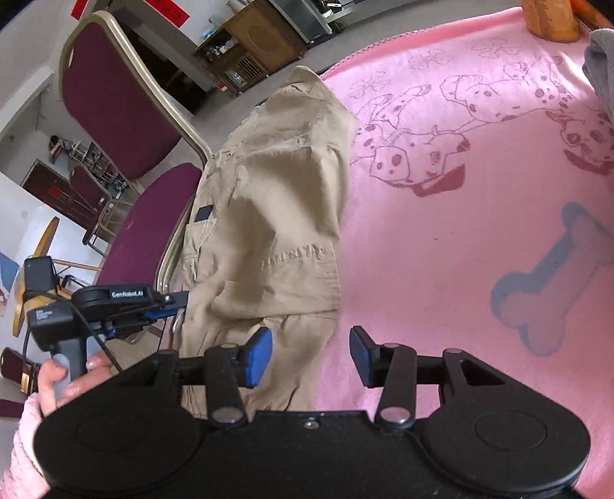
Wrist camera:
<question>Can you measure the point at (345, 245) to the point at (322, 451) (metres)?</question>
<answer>0.206m</answer>
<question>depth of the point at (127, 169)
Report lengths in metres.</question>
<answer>0.617m</answer>
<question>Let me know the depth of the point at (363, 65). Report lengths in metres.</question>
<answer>0.370m</answer>
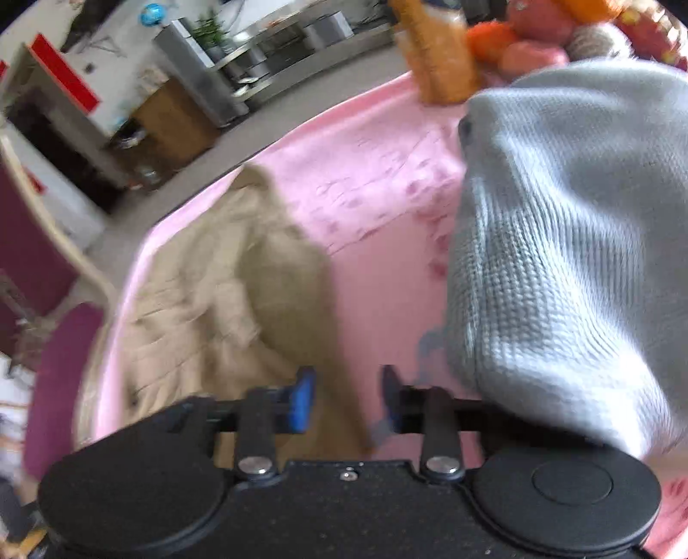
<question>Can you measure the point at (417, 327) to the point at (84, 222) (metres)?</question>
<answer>3.659m</answer>
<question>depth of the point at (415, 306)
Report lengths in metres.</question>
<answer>0.221m</answer>
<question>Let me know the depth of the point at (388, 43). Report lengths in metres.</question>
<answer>1.645m</answer>
